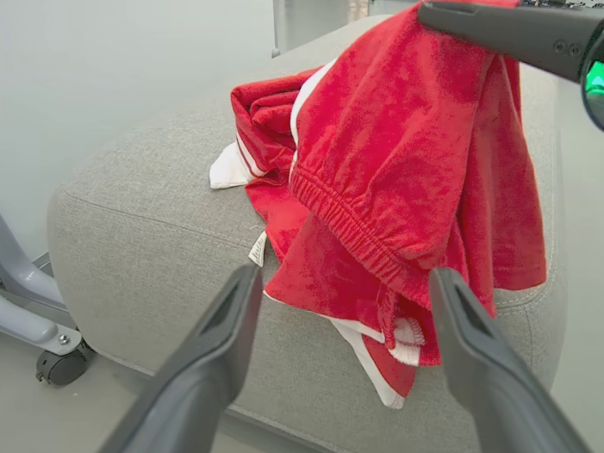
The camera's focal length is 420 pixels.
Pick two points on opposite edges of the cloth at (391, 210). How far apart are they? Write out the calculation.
Real span ≈ 16.3 cm
Endpoints: (281, 266), (524, 143)
Span in pixels = √((524 - 281)² + (266 - 143)²) = 272 px
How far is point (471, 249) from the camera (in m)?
0.224
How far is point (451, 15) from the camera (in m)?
0.190
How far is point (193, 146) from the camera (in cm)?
45.1
